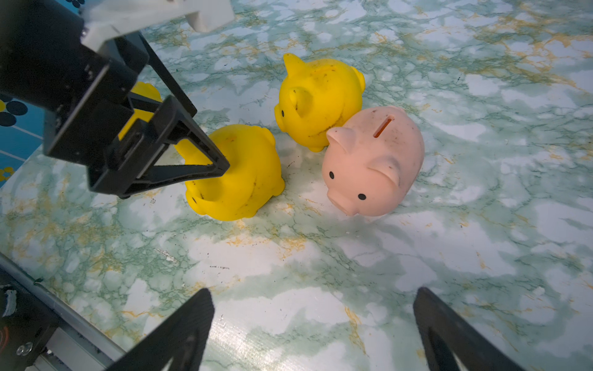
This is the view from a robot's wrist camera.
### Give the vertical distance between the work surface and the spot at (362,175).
0.092 m.

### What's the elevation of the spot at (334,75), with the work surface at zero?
0.097 m.

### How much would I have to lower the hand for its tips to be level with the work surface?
0.161 m.

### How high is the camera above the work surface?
0.268 m.

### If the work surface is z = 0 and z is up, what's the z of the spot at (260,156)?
0.079 m.

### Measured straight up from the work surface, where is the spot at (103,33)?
0.212 m.

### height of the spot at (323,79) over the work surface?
0.098 m.

